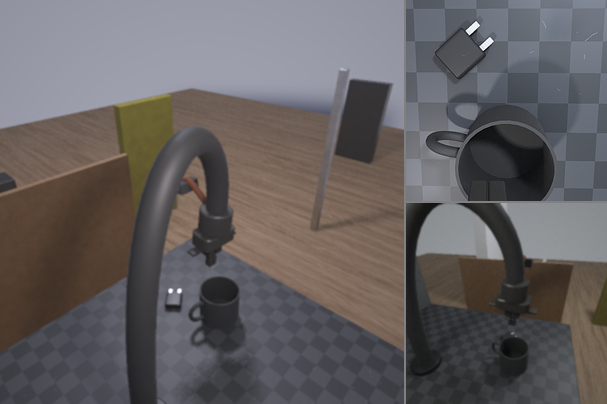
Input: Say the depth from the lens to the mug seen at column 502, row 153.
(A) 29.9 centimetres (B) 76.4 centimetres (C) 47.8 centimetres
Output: A
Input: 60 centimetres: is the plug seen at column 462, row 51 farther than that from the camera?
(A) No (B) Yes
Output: A
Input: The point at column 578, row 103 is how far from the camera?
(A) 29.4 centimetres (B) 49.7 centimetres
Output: A
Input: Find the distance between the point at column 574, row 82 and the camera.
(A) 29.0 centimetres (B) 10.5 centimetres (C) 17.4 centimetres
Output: A
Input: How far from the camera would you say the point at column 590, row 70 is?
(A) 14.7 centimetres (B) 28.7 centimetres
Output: B
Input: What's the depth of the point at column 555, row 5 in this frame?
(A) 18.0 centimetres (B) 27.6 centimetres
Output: B
